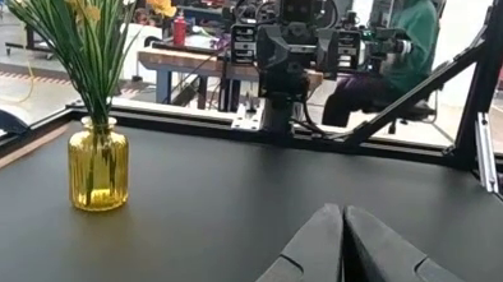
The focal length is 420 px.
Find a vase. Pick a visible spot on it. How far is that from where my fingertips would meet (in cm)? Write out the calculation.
Where the fingertips would meet: at (344, 226), depth ~ 11.0 cm
Vase: at (97, 144), depth ~ 44.9 cm
Ahead = object depth - fingertip depth = 44.9 - 11.0 = 33.9 cm
Right of the fingertips ~ -23.8 cm
Down from the fingertips ~ -2.9 cm
Straight-line distance = sqrt(ahead**2 + right**2 + down**2) = sqrt(33.9**2 + (-23.8)**2 + (-2.9)**2) = 41.5 cm
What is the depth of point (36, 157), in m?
0.582
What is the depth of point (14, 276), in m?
0.352
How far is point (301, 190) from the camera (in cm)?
59.6
